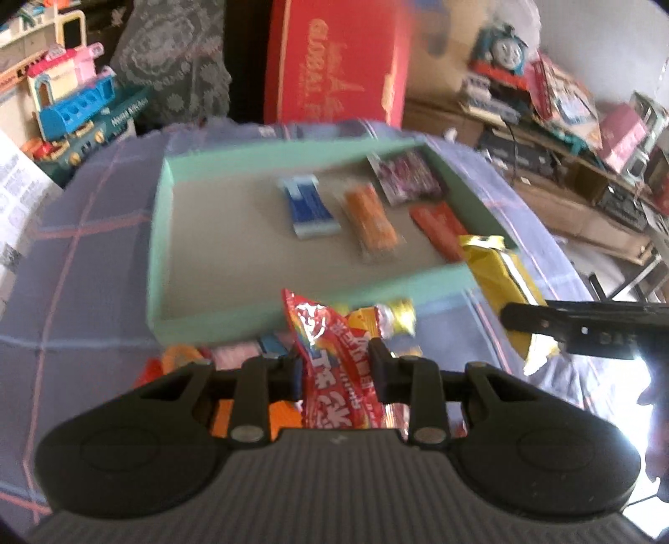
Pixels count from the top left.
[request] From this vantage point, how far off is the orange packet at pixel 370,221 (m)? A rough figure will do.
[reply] Looks like 0.33 meters.
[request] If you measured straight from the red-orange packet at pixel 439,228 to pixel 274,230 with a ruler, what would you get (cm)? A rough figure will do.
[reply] About 20 centimeters.
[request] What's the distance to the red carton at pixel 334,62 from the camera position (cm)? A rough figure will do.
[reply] Estimated at 61 centimeters.
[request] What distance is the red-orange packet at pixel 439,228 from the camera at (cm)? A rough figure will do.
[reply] Estimated at 38 centimeters.
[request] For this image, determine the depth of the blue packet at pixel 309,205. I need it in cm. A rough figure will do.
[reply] Close to 36 centimeters.
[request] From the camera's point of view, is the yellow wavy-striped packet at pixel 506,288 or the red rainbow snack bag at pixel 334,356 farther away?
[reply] The yellow wavy-striped packet, I'd say.
